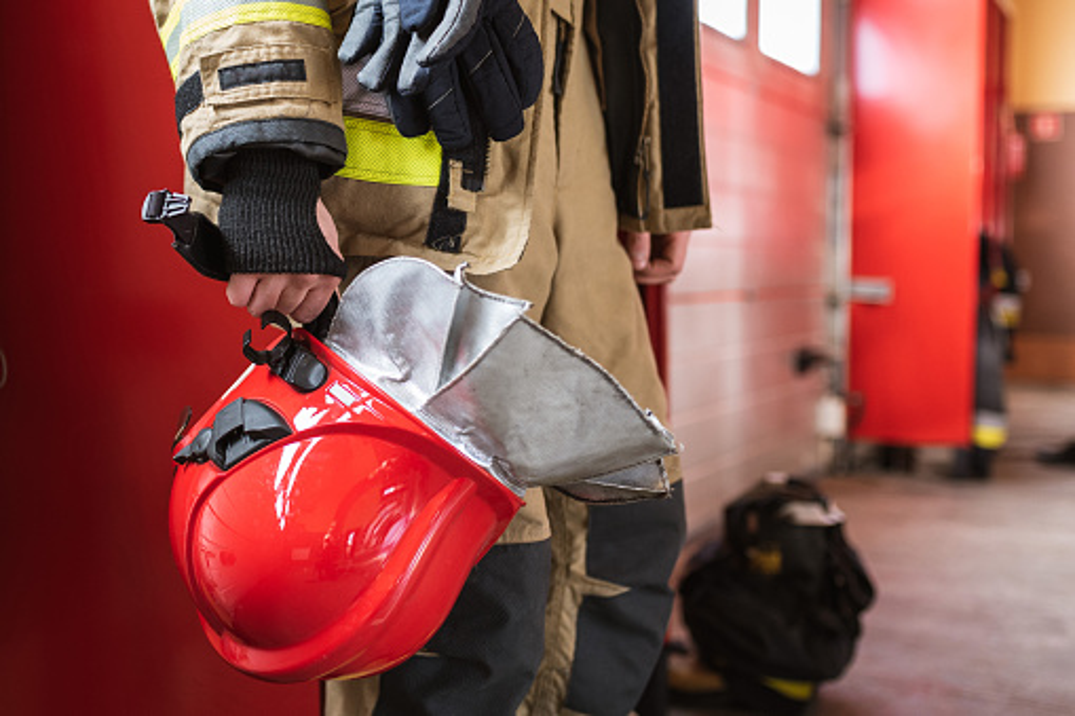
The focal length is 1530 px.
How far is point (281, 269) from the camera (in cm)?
106.5
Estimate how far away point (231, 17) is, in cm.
107.2
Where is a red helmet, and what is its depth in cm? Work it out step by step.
Position in the image: (387, 469)
Endpoints: (193, 592), (577, 351)
Size in pixels = sqrt((577 - 193)**2 + (592 - 351)**2) = 453 px
Actual size ~ 32.0 cm
Depth = focal length * actual size / size in pixels = 1530 * 32.0 / 453 = 108.1 cm
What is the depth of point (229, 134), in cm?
105.8
